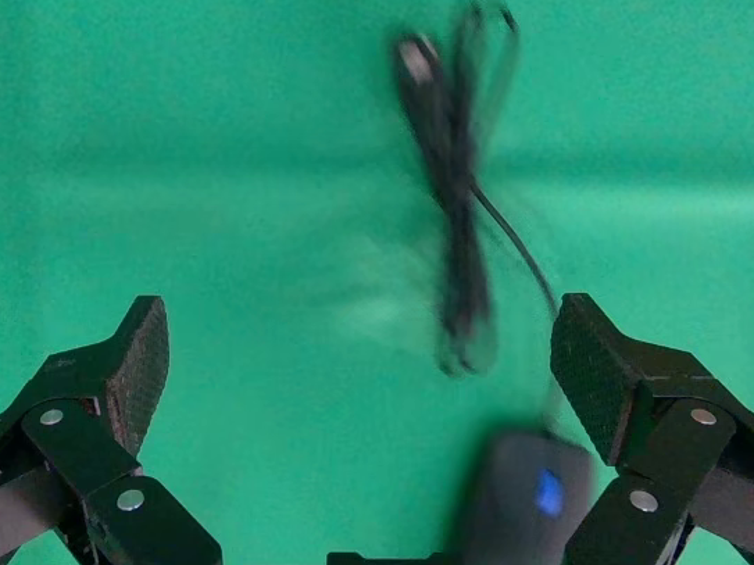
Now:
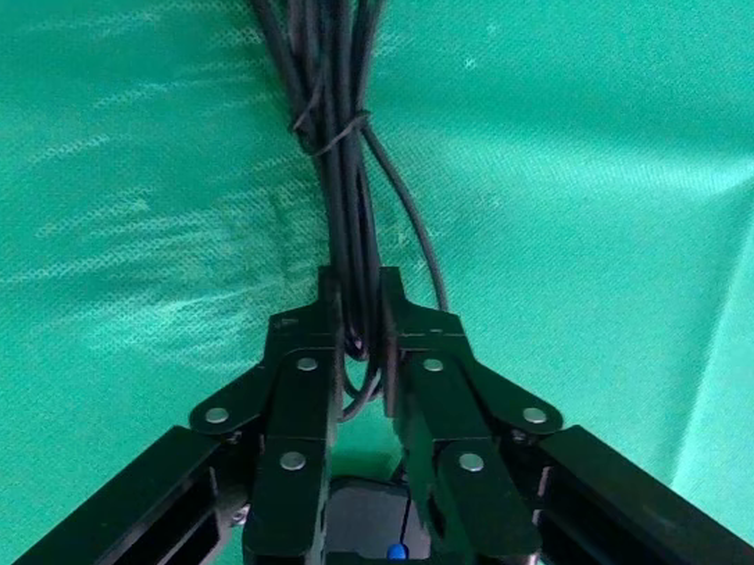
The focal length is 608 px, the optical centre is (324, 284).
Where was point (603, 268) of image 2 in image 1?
[680, 274]
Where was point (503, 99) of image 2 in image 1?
[590, 165]
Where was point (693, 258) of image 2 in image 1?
[752, 264]
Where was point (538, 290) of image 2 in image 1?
[633, 292]
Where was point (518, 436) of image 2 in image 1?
on the gripper
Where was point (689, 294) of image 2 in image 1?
out of view
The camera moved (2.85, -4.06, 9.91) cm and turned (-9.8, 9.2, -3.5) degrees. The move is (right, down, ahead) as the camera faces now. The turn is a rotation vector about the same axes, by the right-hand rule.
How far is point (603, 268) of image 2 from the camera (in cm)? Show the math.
In image 1: (680, 274)
Lens distortion: small
Corrected for the turn = (680, 274) rotated by (9.8, -9.2, 3.5) degrees = (566, 191)
Shift in y = 191 - 268 = -77 px
Pixels from centre = 191 - 284 = -93 px
Depth = (focal length · move down - pixels from centre · move ahead) / shift = (608 · (-4.06) - (-93) · 9.91) / (-77) = (-2468.48 - (-921.63)) / (-77) = -1546.85 / (-77) = 20.1 cm
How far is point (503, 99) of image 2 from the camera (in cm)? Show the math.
In image 1: (590, 165)
Lens distortion: small
Corrected for the turn = (590, 165) rotated by (9.8, -9.2, 3.5) degrees = (499, 76)
Shift in y = 76 - 99 = -23 px
Pixels from centre = 76 - 284 = -208 px
Depth = (focal length · move down - pixels from centre · move ahead) / shift = (608 · (-4.06) - (-208) · 9.91) / (-23) = (-2468.48 - (-2061.28)) / (-23) = -407.2 / (-23) = 17.7 cm
